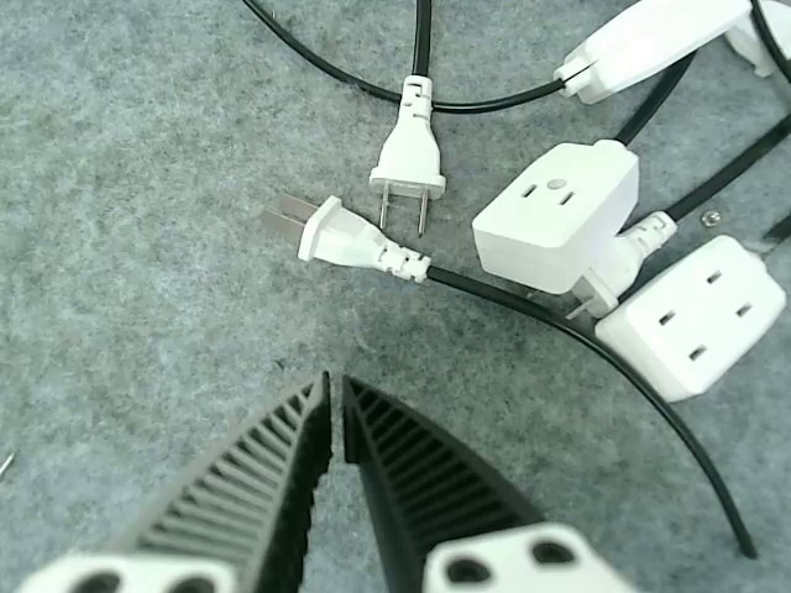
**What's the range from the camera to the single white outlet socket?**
around 122 mm

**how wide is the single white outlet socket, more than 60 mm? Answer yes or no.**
no

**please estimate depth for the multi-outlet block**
around 133 mm

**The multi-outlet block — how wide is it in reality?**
around 27 mm

